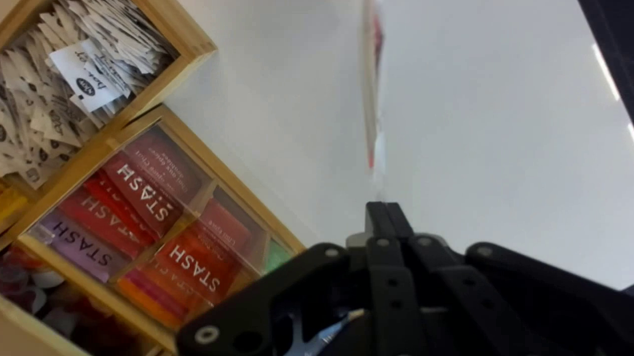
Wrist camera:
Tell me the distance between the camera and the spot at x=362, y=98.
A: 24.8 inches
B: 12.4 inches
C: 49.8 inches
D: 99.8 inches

B

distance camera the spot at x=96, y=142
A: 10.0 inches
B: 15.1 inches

A

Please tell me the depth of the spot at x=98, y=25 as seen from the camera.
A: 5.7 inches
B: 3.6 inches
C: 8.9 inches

C

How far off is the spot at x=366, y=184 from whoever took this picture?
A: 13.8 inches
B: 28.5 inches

A

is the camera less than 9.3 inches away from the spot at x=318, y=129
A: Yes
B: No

B

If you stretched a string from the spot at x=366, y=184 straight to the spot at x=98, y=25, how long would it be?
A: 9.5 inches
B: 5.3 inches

A

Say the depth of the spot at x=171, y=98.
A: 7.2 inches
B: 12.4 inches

B

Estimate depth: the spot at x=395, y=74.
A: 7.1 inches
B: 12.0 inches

B

